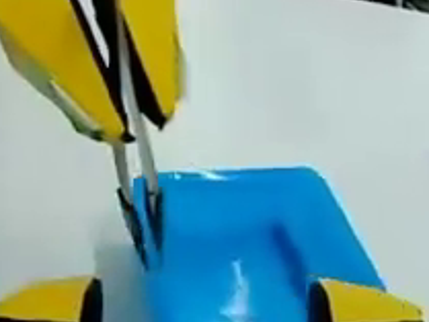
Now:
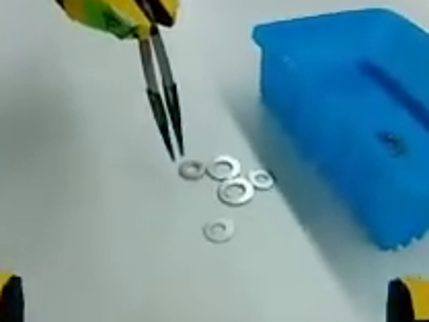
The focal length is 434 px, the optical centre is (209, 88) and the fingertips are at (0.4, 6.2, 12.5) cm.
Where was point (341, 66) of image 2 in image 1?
[243, 229]
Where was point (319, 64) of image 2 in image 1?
[215, 225]
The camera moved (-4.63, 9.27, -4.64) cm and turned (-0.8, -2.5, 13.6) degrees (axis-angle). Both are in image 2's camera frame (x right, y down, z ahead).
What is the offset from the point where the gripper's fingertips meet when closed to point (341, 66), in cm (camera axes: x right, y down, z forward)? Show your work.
In image 1: (243, 229)
Lens distortion: small
Without the rotation = (243, 229) rotated by (0.8, 2.5, -13.6) degrees = (293, 209)
Shift in y = 209 − 66 = 143 px
Pixels from centre = 209 − 88 = 121 px
Depth = (focal length × move down − pixels from centre × move ahead) / shift = (434 × 9.27 − 121 × (-4.64)) / 143 = (4023.18 − (-561.44)) / 143 = 4584.62 / 143 = 32.1 cm
Right of the camera ≈ 10.1 cm
Down from the camera ≈ -1.7 cm
Offset = (right, down, depth) − fingertips = (10.1, -1.7, 32.1) − (0.4, 6.2, 12.5) = (9.7, -7.9, 19.6) cm
Would closing now pinch that exact spot? no
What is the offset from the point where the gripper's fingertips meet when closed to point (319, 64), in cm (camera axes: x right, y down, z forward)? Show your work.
In image 1: (215, 225)
Lens distortion: small
Without the rotation = (215, 225) rotated by (0.8, 2.5, -13.6) degrees = (265, 211)
Shift in y = 211 − 64 = 147 px
Pixels from centre = 211 − 88 = 123 px
Depth = (focal length × move down − pixels from centre × move ahead) / shift = (434 × 9.27 − 123 × (-4.64)) / 147 = (4023.18 − (-570.72)) / 147 = 4593.9 / 147 = 31.3 cm
Right of the camera ≈ 8.1 cm
Down from the camera ≈ -1.7 cm
Offset = (right, down, depth) − fingertips = (8.1, -1.7, 31.3) − (0.4, 6.2, 12.5) = (7.7, -7.9, 18.8) cm
Would closing now pinch that exact spot? no
